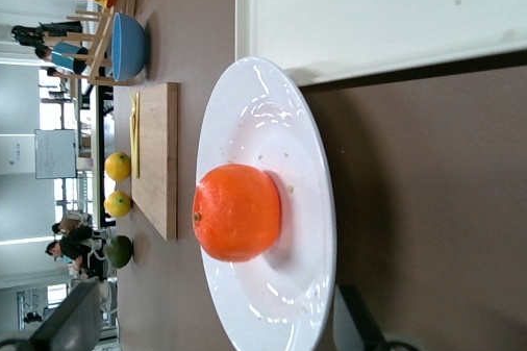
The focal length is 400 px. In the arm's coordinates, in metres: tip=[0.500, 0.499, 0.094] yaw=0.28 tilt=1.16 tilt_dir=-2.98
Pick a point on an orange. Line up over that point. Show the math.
Orange: at (236, 197)
Going straight down, the gripper lands at: (400, 262)
Error right in the image ≈ -0.101 m
Error up in the image ≈ 0.025 m
Image right, in the arm's axes = (cos(yaw), sin(yaw)) = (cos(0.28), sin(0.28)) = (0.961, 0.276)
Image up, in the arm's axes = (-sin(yaw), cos(yaw)) = (-0.276, 0.961)
Move = error right × image right + error up × image up = -0.101 × (0.961, 0.276) + 0.025 × (-0.276, 0.961) = (-0.104, -0.004) m
Goal = tip + move = (0.500, 0.499) + (-0.104, -0.004) = (0.396, 0.495) m
Distance to move = √((-0.104)² + (-0.004)²) = 0.104 m
Lined up already (within 0.02 m)? 0.104 ≥ 0.02, so no
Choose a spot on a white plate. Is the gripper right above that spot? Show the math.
White plate: at (271, 299)
Going straight down, the gripper lands at: (400, 262)
Error right in the image ≈ -0.104 m
Error up in the image ≈ -0.052 m
Image right, in the arm's axes = (cos(yaw), sin(yaw)) = (cos(0.28), sin(0.28)) = (0.961, 0.276)
Image up, in the arm's axes = (-sin(yaw), cos(yaw)) = (-0.276, 0.961)
Move = error right × image right + error up × image up = -0.104 × (0.961, 0.276) + (-0.052) × (-0.276, 0.961) = (-0.086, -0.079) m
Goal = tip + move = (0.500, 0.499) + (-0.086, -0.079) = (0.414, 0.420) m
Distance to move = √((-0.086)² + (-0.079)²) = 0.117 m
Lined up (within 0.02 m)? 0.117 ≥ 0.02, so no
